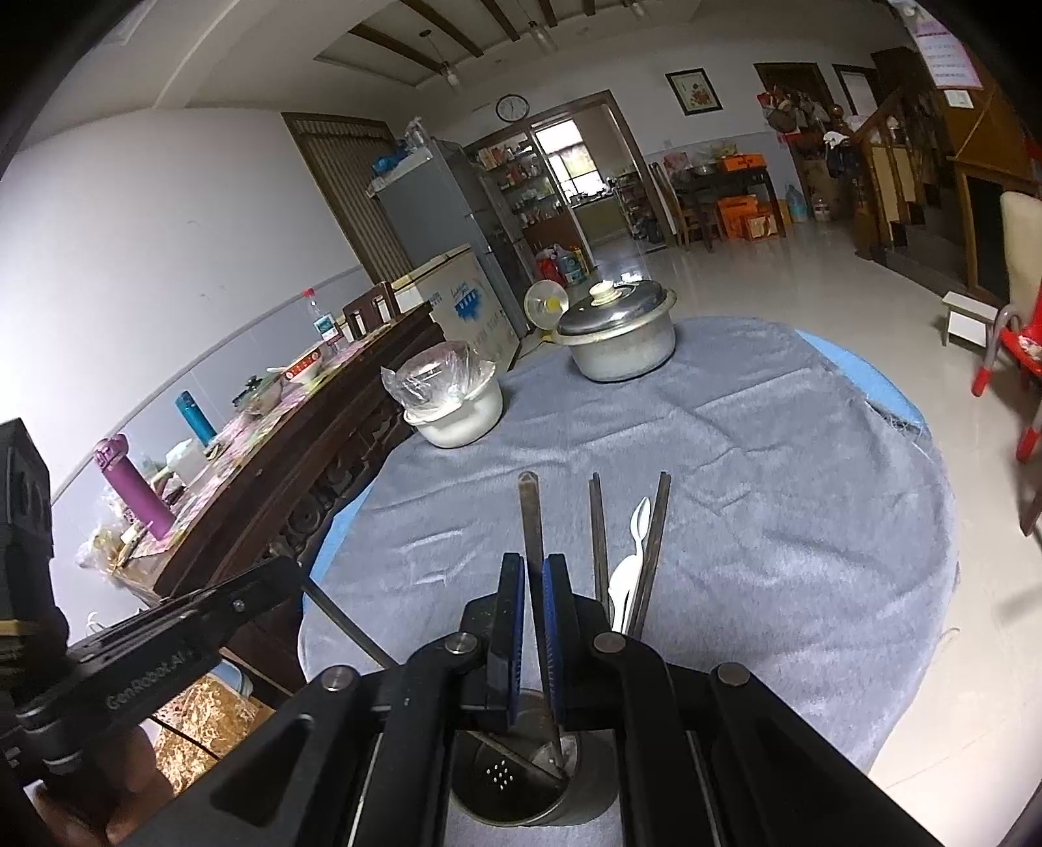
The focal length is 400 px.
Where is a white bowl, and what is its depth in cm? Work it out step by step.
Pixel: (464, 425)
Endpoints: (421, 433), (502, 399)
Size in the image = sqrt((502 - 421)**2 + (433 - 399)**2) = 88 px
True size ~ 15.1 cm
Depth = focal length * true size / size in the image = 400 * 15.1 / 88 = 68.6 cm
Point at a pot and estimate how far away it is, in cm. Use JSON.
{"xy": [620, 333], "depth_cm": 54.7}
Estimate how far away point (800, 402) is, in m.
0.40
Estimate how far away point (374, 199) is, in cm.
255.4
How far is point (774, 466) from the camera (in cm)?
35.4
